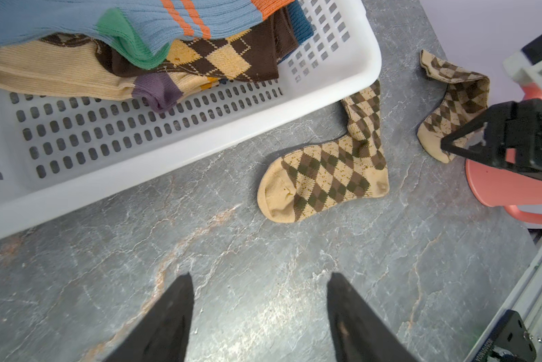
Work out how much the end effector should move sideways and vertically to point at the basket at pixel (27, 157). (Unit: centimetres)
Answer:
19.0 to the left / 0.3 up
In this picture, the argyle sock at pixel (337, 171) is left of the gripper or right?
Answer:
right
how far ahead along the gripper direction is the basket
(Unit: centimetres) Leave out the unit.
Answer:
10.8
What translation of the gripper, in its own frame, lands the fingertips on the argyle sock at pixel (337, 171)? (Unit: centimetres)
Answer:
10.3 to the right / 5.5 down / 18.6 forward
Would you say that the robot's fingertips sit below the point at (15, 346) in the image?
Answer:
no
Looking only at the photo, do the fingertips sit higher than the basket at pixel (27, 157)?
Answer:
no
